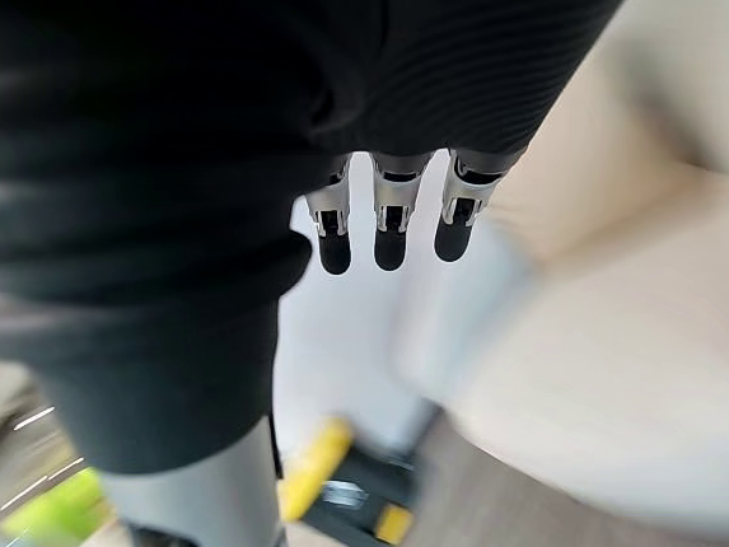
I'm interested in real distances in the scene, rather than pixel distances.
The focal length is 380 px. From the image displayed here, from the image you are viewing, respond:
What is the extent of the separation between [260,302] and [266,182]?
1.9 cm

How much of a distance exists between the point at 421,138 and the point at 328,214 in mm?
83

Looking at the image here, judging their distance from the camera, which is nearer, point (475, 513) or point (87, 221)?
point (87, 221)

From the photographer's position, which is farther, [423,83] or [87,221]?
[423,83]

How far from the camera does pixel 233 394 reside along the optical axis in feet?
0.198

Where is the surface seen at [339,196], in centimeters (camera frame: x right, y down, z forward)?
(-1.0, -3.0, 15.0)

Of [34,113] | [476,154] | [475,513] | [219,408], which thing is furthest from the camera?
[475,513]

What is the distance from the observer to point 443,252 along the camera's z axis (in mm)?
181

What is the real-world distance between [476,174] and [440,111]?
5.1cm

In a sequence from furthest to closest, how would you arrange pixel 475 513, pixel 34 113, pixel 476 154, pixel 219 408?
pixel 475 513
pixel 476 154
pixel 219 408
pixel 34 113

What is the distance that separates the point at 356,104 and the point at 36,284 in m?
0.052

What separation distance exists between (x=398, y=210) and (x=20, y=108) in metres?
0.129

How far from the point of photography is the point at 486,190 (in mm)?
134

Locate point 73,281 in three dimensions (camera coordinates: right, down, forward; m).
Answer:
(-0.036, 0.001, 0.048)

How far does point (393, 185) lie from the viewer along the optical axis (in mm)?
141

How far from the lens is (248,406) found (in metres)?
0.062

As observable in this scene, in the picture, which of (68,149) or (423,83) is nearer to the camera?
(68,149)

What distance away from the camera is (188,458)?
60mm

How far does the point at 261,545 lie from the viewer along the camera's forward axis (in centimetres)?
7.4

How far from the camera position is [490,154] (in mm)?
95

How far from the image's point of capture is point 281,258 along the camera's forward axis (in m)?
0.063

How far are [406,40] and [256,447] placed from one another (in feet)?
0.229

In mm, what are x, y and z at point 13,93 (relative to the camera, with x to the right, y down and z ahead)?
(-35, -18, 39)
